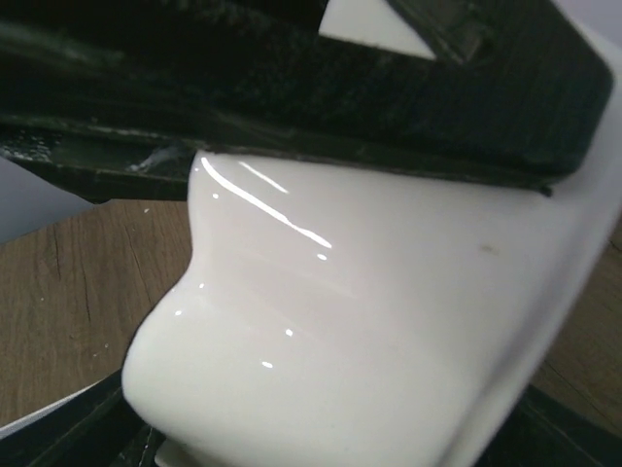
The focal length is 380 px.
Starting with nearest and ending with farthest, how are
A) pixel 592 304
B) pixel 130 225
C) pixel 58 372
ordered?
1. pixel 592 304
2. pixel 58 372
3. pixel 130 225

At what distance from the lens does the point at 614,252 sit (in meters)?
0.361

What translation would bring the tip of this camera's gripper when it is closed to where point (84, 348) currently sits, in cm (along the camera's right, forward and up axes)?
(-22.5, 27.8, -8.0)

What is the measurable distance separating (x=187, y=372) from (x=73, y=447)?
25 mm

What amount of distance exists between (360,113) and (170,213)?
48.9 cm

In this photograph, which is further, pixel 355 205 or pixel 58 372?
pixel 58 372

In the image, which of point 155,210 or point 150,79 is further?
point 155,210

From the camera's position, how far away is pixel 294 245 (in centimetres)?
4.5

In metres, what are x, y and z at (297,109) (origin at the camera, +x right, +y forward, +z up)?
(-0.001, 0.034, 0.011)

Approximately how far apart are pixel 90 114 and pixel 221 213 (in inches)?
0.68

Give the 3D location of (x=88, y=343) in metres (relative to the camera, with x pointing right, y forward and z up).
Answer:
(-0.221, 0.377, -0.111)

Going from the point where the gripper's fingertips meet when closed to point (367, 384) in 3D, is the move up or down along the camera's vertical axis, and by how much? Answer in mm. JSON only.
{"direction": "up", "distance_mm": 17}

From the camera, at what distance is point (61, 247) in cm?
47.5

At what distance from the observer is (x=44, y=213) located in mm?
559

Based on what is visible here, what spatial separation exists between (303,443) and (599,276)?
40.5 centimetres

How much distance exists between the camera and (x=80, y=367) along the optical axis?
36.1cm

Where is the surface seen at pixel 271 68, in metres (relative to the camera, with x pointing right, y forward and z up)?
(-0.003, 0.033, 0.014)

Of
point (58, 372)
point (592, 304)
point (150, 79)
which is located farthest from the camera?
point (58, 372)

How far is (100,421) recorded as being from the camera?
2.44 inches

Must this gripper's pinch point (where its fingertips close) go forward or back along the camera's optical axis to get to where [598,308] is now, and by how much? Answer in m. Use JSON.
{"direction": "forward", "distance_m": 0.232}

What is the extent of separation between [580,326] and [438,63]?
1.218 feet

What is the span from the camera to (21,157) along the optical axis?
5.9 centimetres

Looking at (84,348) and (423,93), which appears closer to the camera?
(423,93)

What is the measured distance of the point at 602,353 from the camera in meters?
0.303

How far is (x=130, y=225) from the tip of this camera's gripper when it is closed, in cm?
45.4

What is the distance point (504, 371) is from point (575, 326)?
349 millimetres

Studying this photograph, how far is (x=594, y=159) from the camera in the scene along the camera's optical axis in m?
0.042
